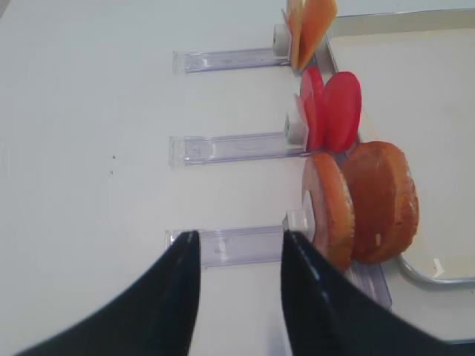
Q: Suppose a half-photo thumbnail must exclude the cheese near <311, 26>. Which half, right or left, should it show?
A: left
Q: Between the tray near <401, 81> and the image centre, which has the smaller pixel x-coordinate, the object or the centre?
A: the centre
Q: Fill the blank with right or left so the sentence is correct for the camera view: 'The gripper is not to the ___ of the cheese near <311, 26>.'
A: right
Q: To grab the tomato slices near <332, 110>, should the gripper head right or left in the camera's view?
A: right
